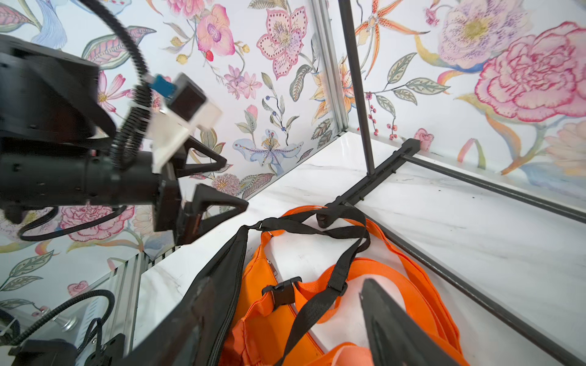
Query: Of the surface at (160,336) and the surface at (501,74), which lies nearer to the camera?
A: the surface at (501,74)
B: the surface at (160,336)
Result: B: the surface at (160,336)
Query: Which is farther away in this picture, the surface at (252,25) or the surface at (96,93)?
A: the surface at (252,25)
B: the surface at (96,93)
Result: A: the surface at (252,25)
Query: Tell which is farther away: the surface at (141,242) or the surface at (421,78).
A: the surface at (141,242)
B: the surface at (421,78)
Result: A: the surface at (141,242)
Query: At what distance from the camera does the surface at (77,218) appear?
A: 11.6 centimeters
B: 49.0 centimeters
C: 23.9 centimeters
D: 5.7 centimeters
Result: B: 49.0 centimeters
